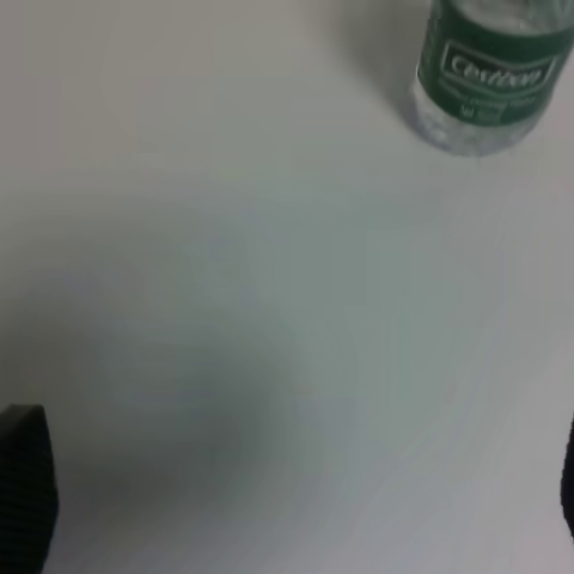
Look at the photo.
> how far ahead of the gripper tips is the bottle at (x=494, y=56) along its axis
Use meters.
0.184
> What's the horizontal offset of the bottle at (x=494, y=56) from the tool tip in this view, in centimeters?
7.8 to the right
